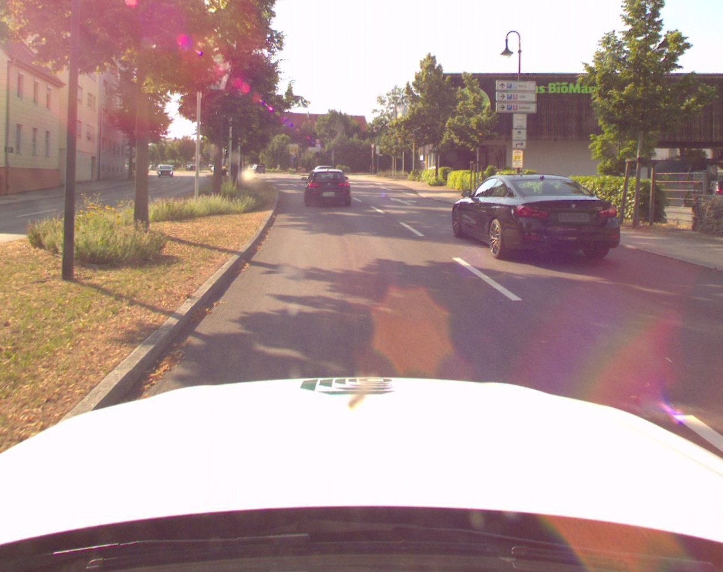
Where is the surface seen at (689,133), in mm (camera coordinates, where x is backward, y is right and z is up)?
(-44240, 26019, 11950)

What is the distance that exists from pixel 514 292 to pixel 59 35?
7688mm

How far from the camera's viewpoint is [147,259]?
8.70 m

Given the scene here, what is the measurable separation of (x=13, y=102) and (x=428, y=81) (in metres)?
24.6

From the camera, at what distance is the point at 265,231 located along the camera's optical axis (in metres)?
13.4

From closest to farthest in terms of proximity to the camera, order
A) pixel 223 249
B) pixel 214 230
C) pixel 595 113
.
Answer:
pixel 223 249
pixel 214 230
pixel 595 113

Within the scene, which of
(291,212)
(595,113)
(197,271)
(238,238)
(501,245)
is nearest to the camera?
(197,271)

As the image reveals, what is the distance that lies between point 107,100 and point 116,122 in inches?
268

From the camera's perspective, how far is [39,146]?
106 feet

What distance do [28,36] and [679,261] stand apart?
11.6 m

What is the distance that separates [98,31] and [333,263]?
6033mm

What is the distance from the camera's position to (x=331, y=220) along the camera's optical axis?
1617cm

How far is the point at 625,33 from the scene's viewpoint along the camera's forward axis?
41.2 feet

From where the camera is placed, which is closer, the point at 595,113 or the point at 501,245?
the point at 501,245

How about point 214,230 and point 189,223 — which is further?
point 189,223

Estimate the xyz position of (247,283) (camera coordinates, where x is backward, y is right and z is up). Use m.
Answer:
(-7.52, -1.52, 0.05)

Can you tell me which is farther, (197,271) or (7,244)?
(7,244)

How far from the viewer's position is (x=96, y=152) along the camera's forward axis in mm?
47795

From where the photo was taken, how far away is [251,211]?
724 inches

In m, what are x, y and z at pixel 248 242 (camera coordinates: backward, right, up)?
(-10.78, -2.18, 0.84)

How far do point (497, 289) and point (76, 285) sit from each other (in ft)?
17.0

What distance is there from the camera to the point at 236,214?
652 inches

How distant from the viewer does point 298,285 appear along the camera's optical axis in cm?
745
